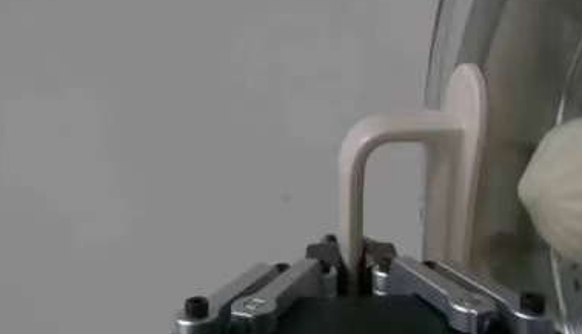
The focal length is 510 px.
What's the distance to the spot at (559, 5) from the camera position?
Answer:
about 26.6cm
Which is nearer to the camera, would you say: the spot at (521, 113) or the spot at (199, 179)?
Answer:
the spot at (521, 113)
If I'm looking through this camera, how far away is the spot at (342, 122)?
Answer:
about 52.2cm
how far is it the spot at (271, 2) to the spot at (559, 5)
Answer:
about 29.4cm
